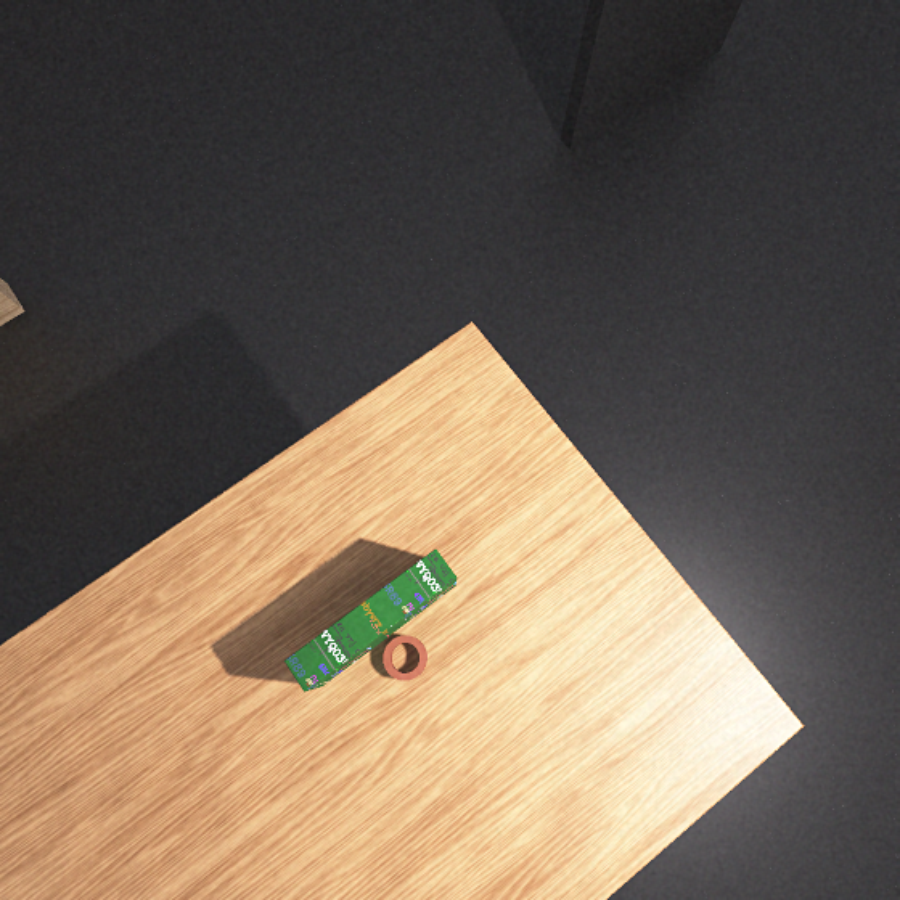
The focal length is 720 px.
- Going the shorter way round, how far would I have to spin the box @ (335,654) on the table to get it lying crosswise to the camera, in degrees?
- 37 deg.
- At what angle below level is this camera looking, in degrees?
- 75 deg.
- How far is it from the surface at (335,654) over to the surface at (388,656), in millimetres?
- 95 mm.
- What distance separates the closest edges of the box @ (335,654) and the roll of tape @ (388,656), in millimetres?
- 6 mm.
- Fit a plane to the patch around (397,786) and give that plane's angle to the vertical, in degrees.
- 90 deg.
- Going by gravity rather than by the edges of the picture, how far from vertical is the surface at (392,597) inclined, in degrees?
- 90 deg.
